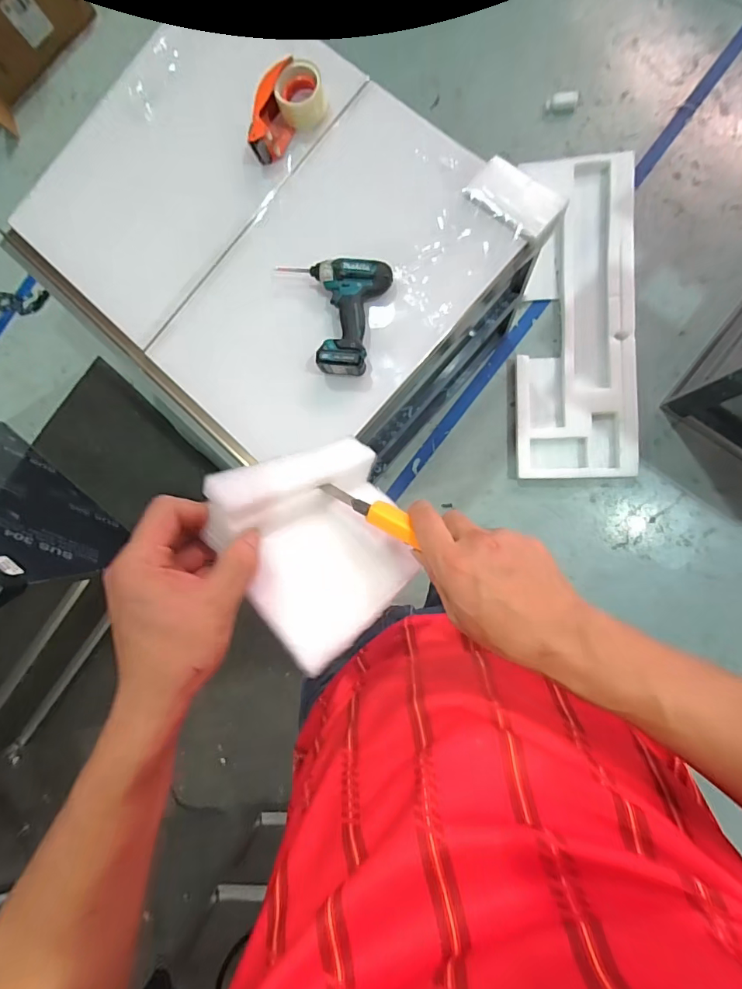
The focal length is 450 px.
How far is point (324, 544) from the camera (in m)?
0.365
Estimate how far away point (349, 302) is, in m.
0.795
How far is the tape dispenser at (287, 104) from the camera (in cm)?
85.8
